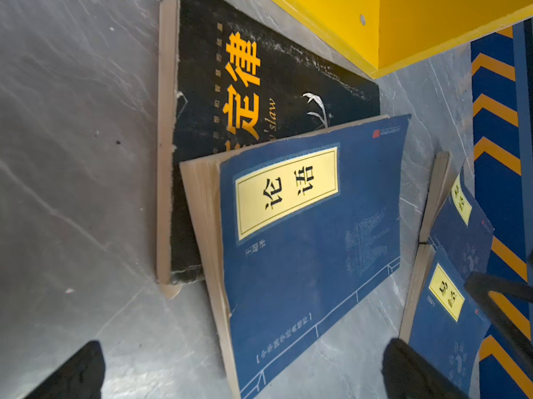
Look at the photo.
Pulling the navy book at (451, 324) toward the side edge of the photo it's farthest from: right or left?
=> Left.
Pulling the navy book toward the side edge of the photo it's farthest from: right or left?
=> Left.
